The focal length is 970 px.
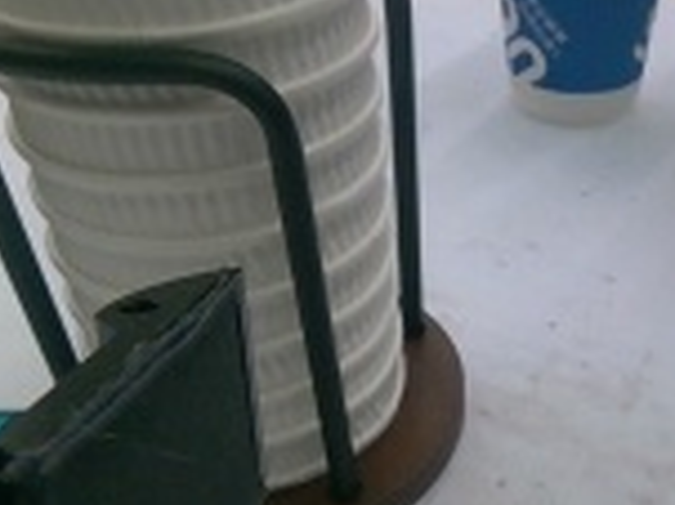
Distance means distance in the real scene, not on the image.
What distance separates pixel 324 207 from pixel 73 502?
0.463 ft

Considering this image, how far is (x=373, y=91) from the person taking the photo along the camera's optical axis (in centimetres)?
21.8

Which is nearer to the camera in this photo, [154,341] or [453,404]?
[154,341]

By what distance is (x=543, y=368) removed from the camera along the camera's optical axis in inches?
11.44

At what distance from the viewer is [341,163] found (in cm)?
21.2

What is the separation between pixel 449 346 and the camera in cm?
28.7

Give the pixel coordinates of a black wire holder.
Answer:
(292, 221)

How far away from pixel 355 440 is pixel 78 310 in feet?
0.23

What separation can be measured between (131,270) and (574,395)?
0.439 feet

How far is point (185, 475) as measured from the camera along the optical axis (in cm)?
9.1

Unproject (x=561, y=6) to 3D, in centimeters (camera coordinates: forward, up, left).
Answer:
(38.1, 9.8, -8.9)

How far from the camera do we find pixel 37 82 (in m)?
0.20

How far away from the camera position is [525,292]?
0.32 m

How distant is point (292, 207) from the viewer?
0.635 ft

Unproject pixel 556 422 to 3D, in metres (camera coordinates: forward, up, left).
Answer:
(0.271, -0.049, -0.063)

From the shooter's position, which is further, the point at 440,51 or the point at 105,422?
the point at 440,51

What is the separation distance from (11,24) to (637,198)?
0.25 meters

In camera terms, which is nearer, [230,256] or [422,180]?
[230,256]
